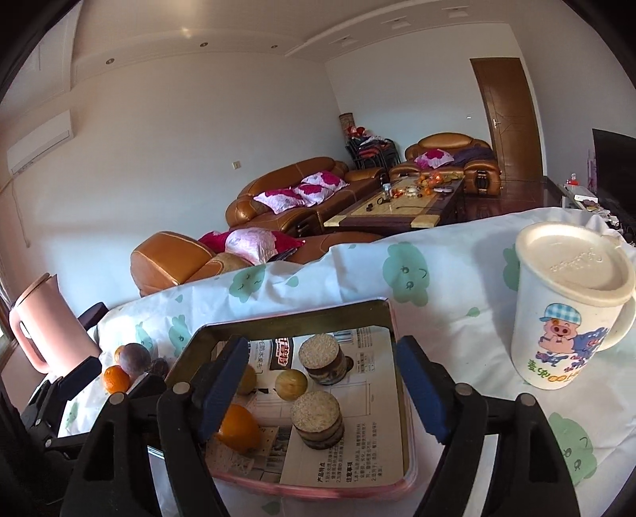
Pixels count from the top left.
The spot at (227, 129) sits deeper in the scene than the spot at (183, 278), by 1.346m.
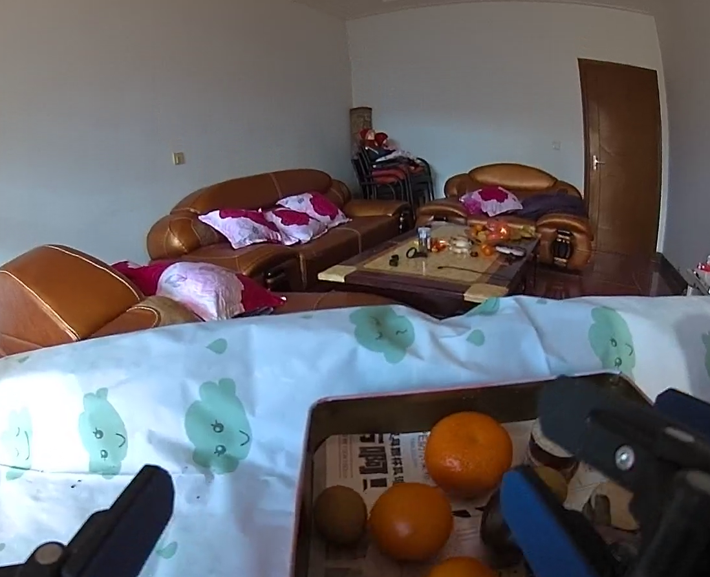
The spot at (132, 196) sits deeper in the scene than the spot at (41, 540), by 2.108m.
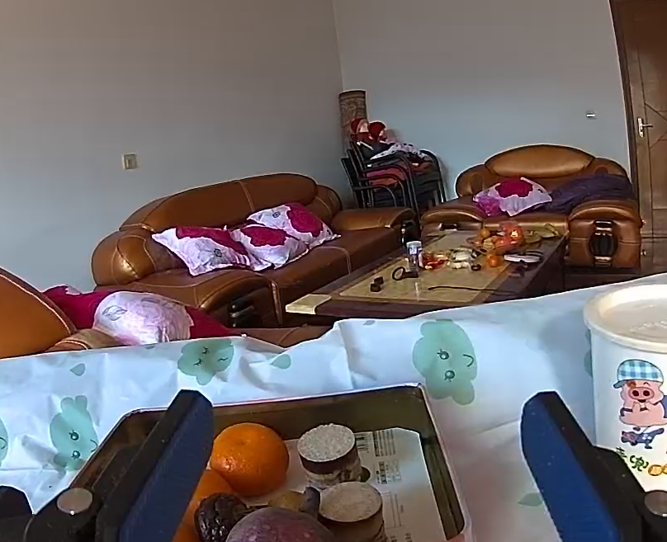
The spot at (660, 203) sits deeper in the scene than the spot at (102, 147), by 0.935m.
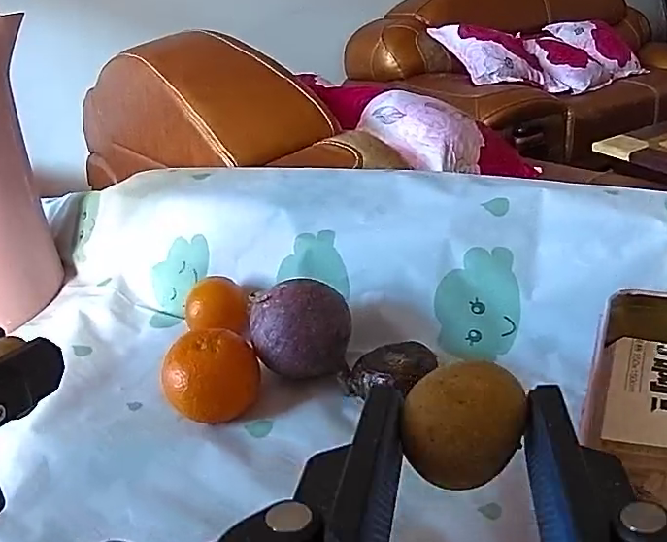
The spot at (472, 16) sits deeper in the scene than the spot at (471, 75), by 0.340m.
